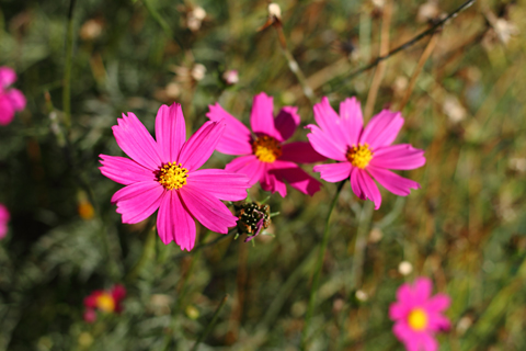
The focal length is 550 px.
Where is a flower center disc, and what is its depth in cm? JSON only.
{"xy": [172, 176], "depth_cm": 25.7}
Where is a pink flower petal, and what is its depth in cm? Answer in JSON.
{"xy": [175, 222], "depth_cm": 24.1}
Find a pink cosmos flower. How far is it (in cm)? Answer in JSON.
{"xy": [172, 177], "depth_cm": 25.6}
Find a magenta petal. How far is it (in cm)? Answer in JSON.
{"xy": [220, 183], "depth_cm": 24.8}
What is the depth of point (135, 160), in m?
0.25
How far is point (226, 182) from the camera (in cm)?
24.7
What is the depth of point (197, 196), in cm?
25.3
